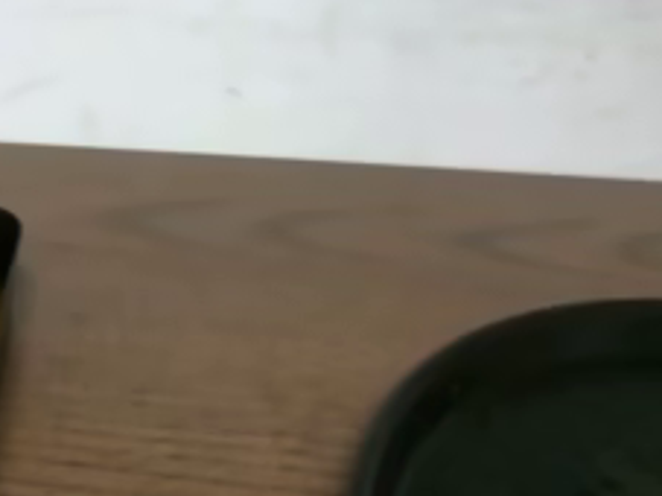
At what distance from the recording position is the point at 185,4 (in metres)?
0.568

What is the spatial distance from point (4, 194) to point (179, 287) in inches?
5.59

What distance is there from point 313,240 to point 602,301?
152mm

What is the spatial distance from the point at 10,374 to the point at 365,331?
16.6 cm

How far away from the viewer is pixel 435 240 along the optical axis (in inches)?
21.54

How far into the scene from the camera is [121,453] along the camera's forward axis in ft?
1.149

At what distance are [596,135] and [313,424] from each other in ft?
1.120

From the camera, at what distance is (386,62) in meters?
0.599

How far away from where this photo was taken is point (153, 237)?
50.8 centimetres

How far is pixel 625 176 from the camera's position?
66.1 centimetres

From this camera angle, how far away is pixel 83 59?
579 millimetres

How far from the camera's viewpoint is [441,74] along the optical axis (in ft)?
1.993

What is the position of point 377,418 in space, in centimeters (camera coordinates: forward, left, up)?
(36.7, -1.6, -6.6)

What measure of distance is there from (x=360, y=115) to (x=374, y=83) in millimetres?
22

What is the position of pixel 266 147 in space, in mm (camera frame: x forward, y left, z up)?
(619, 44, 64)

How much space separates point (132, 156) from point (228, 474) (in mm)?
302

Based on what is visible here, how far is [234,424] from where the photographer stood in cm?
37.7

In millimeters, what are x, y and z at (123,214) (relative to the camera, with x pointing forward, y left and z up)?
(528, 119, 19)
